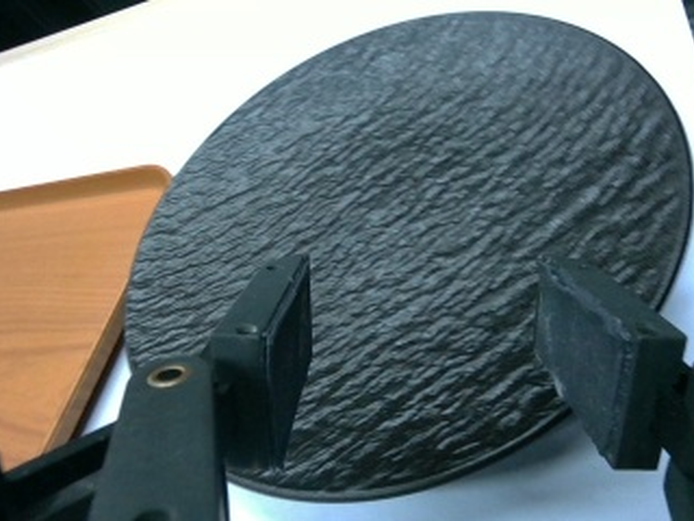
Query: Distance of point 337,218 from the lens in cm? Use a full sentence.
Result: The image puts point 337,218 at a depth of 19.4 centimetres.
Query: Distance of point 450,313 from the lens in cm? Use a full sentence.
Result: The image puts point 450,313 at a depth of 14.8 centimetres.
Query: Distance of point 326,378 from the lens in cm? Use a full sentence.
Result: The image puts point 326,378 at a depth of 14.9 centimetres.
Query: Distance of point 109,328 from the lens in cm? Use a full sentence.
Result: The image puts point 109,328 at a depth of 20.9 centimetres.
